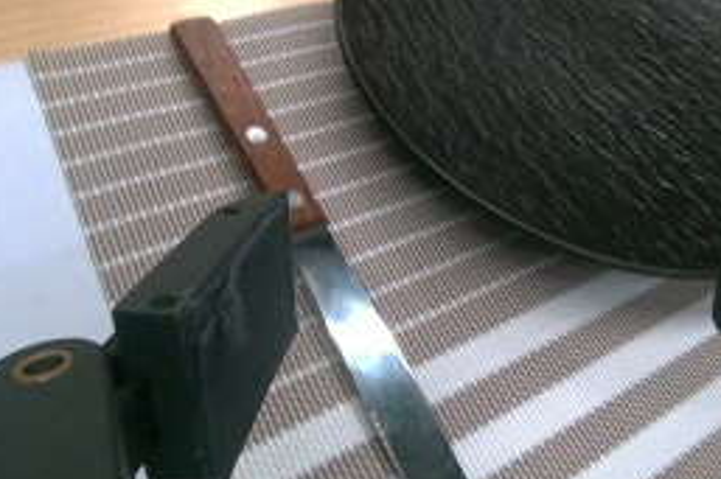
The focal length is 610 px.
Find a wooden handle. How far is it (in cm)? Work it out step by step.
Location: (209, 60)
Opposite edges: (227, 136), (266, 113)
Size in the image = √((266 - 227)² + (136 - 113)²) = 45 px
Actual size ≈ 1.4 cm
Distance = focal length · actual size / size in the image = 610 · 1.4 / 45 = 19.0 cm
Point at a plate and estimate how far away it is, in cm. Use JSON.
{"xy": [582, 68], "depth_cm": 24.6}
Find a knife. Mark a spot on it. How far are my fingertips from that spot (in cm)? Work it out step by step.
Where the fingertips would meet: pixel (497, 232), depth ≈ 11.2 cm
Knife: pixel (410, 435), depth ≈ 15.7 cm
Forward = object depth - fingertip depth = 15.7 - 11.2 = 4.5 cm
Right of the fingertips ≈ -1.8 cm
Down from the fingertips ≈ 5.3 cm
Straight-line distance = √(forward² + right² + down²) = √(4.5² + (-1.8)² + 5.3²) = 7.2 cm
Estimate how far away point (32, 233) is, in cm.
16.6
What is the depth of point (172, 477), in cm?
7.1
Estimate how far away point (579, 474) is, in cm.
16.2
